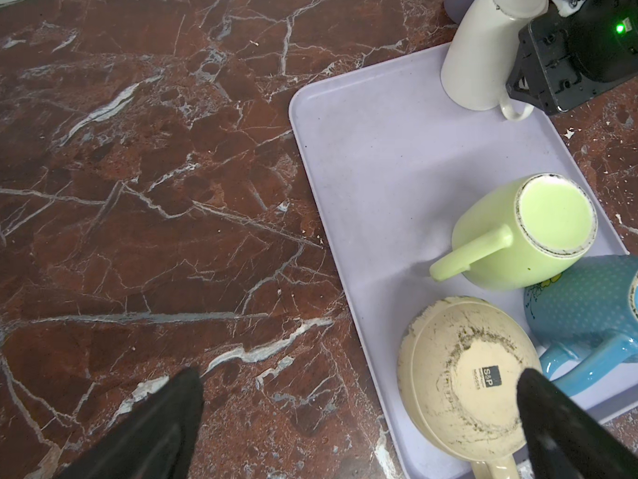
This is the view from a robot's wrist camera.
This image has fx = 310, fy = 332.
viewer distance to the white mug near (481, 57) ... 30.1 cm
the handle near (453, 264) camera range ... 25.0 cm
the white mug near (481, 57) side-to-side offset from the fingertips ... right by 11.7 cm
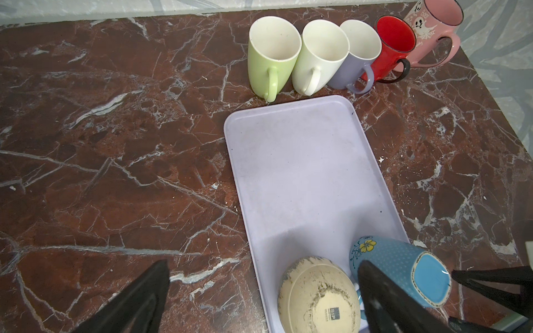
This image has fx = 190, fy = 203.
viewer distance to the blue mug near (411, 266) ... 22.1 cm
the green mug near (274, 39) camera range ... 31.7 cm
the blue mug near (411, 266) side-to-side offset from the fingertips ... right by 17.5 cm
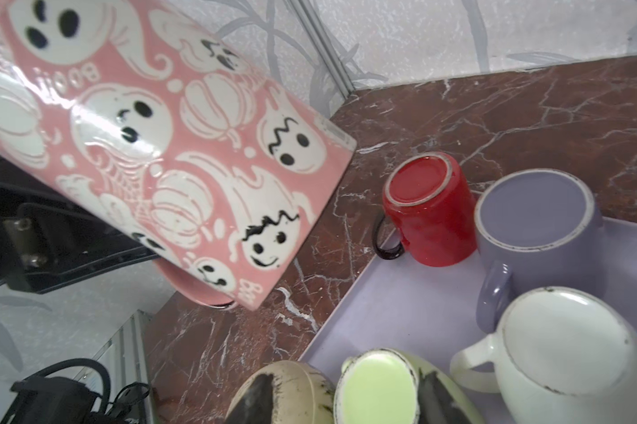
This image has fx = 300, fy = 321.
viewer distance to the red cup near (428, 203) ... 28.1 cm
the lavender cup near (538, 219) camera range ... 21.1 cm
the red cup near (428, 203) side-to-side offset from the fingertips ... right by 8.4 cm
